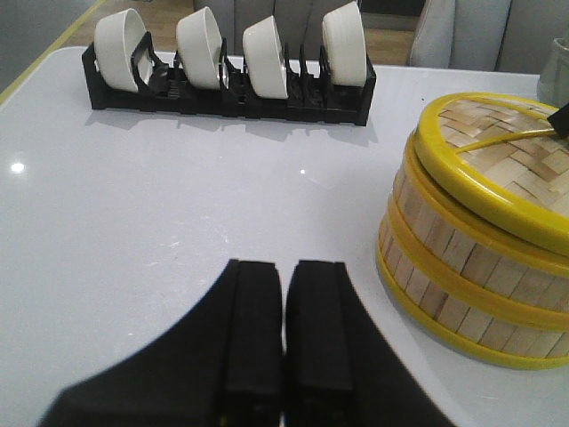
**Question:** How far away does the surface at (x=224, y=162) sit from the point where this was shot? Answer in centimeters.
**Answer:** I'd say 56.2 cm.

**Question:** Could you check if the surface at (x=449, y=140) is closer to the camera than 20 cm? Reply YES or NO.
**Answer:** NO

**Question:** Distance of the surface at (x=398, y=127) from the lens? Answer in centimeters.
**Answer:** 66.8 cm from the camera.

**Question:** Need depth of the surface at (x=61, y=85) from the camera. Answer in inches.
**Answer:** Roughly 26.8 in from the viewpoint.

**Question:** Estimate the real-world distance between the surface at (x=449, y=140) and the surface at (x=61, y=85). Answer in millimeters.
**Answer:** It's about 593 mm.

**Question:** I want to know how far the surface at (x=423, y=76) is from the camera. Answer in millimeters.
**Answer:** About 820 mm from the camera.

